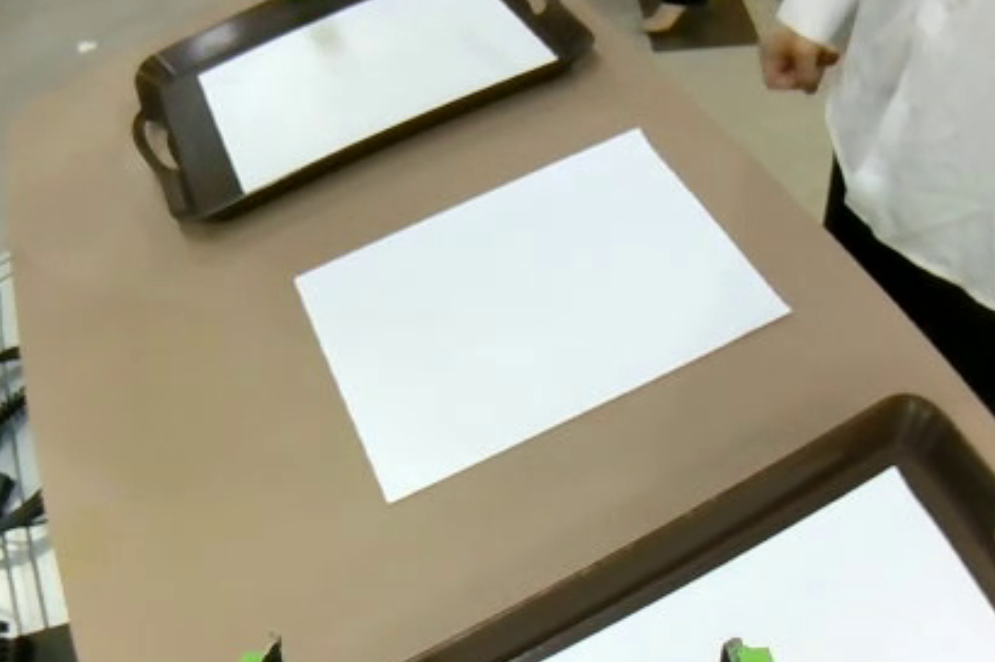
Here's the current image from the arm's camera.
**Question:** Where along the depth axis is the white sheet at (535, 301), counting from the camera (millimetres)? Digits only.
**Answer:** 603

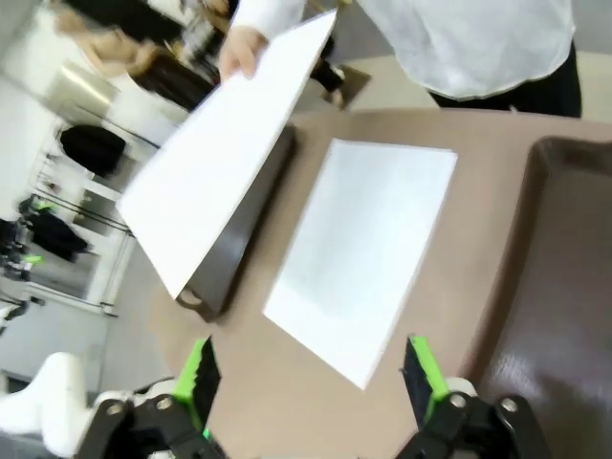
**Question:** Where along the depth axis is the dark brown handled tray at (545, 349), counting from the camera (millimetres)? Digits only.
**Answer:** 244

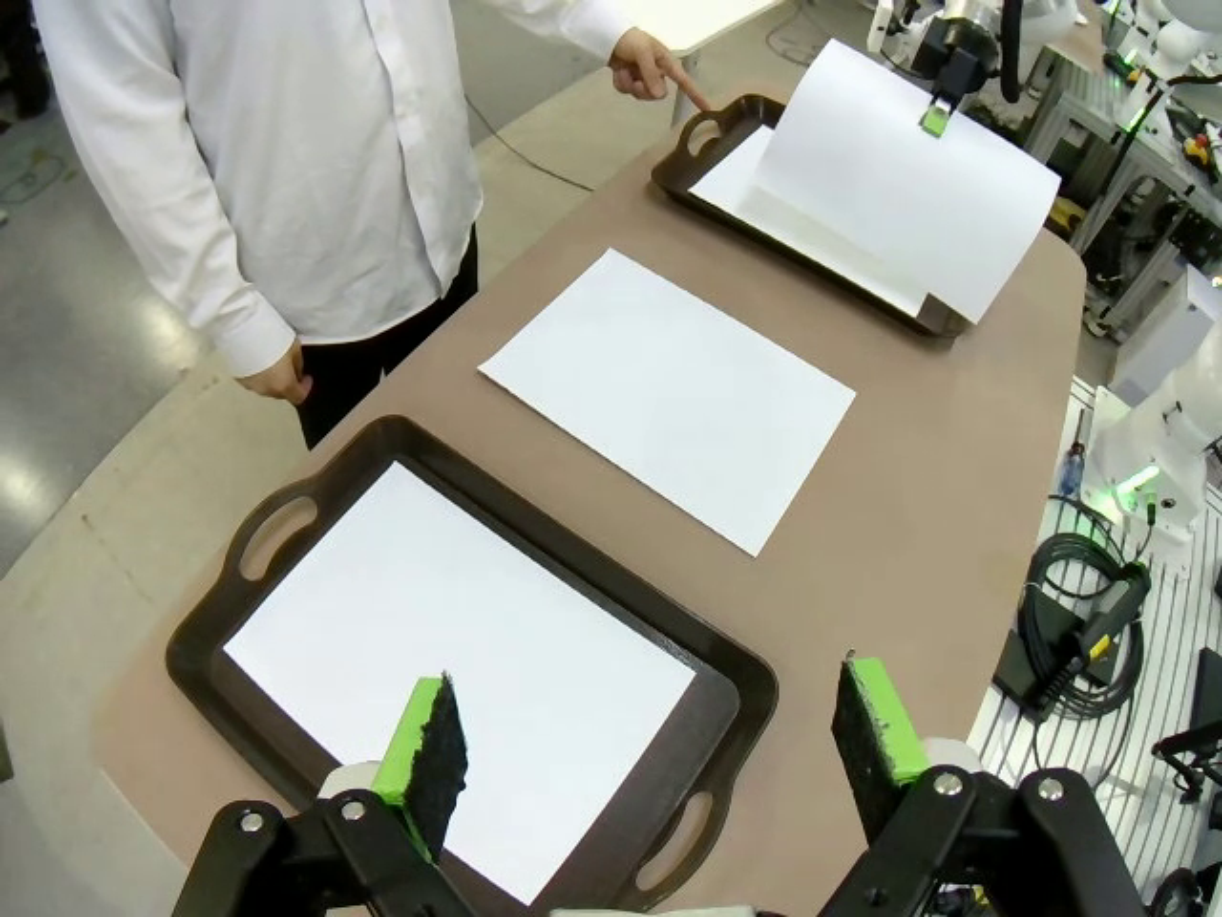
**Question:** Where along the depth axis is the white sheet at (663, 383), counting from the camera (millimetres)? Digits only.
**Answer:** 631

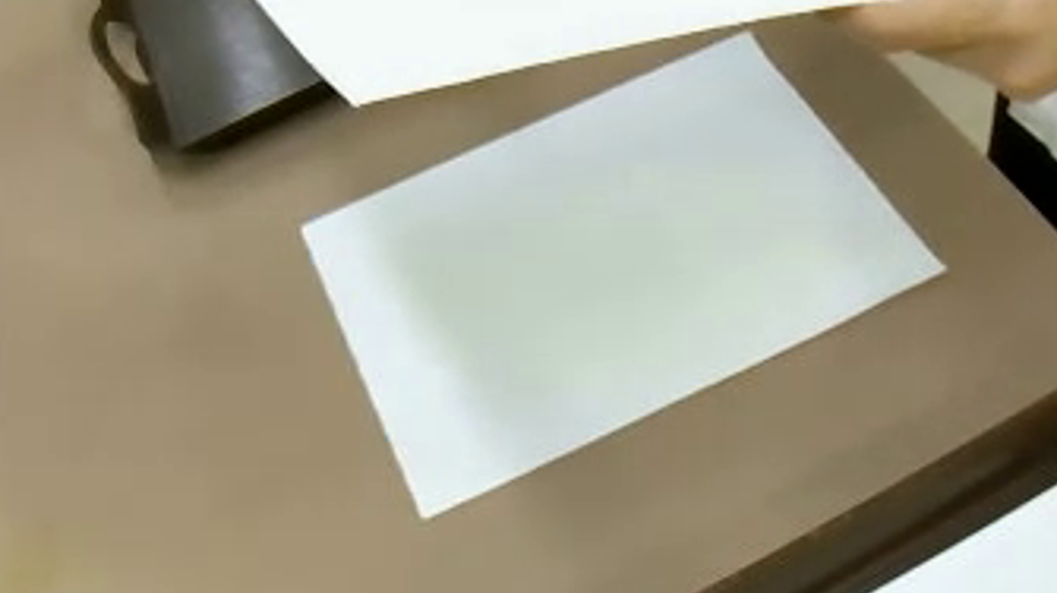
**Question:** Where along the depth axis is the white sheet at (601, 263), counting from the camera (millimetres)? Digits only.
**Answer:** 601

